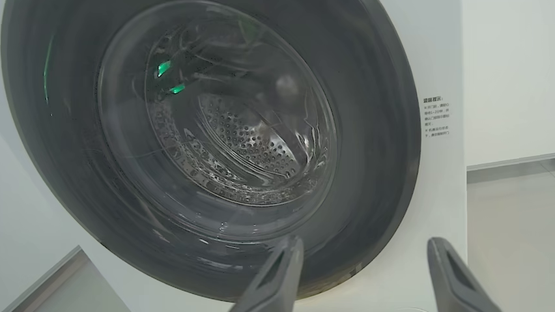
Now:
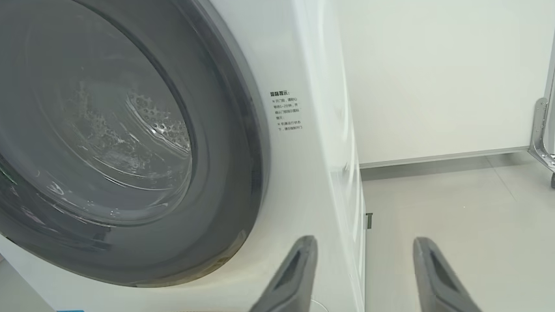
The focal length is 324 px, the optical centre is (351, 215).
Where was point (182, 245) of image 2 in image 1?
[313, 257]
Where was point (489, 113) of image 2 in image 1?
[546, 117]
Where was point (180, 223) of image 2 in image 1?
[312, 235]
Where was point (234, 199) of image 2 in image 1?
[381, 208]
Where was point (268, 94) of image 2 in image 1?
[422, 101]
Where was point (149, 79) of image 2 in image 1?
[286, 92]
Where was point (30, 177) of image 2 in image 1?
[152, 195]
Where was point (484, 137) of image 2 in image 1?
[541, 141]
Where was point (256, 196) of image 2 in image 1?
[405, 203]
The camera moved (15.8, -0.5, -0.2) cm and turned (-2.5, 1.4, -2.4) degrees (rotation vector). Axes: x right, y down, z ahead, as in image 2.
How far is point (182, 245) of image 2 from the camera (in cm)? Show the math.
Same point in image 1: (313, 257)
Lens distortion: small
With the camera's turn undone = (313, 257) rotated by (2.5, -1.4, 2.4) degrees = (304, 241)
Disparity in x = 304 - 182 = 122 px
Pixels from centre = 304 - 351 = -47 px
Depth = (focal length × move right - pixels from centre × move ahead) / disparity = (324 × 15.8 - (-47) × (-0.2)) / 122 = (5119.2 - 9.4) / 122 = 5109.8 / 122 = 41.9 cm
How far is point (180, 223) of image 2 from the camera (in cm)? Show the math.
Same point in image 1: (312, 235)
Lens distortion: small
With the camera's turn undone = (312, 235) rotated by (2.5, -1.4, 2.4) degrees = (304, 219)
Disparity in x = 304 - 180 = 124 px
Pixels from centre = 304 - 351 = -47 px
Depth = (focal length × move right - pixels from centre × move ahead) / disparity = (324 × 15.8 - (-47) × (-0.2)) / 124 = (5119.2 - 9.4) / 124 = 5109.8 / 124 = 41.2 cm
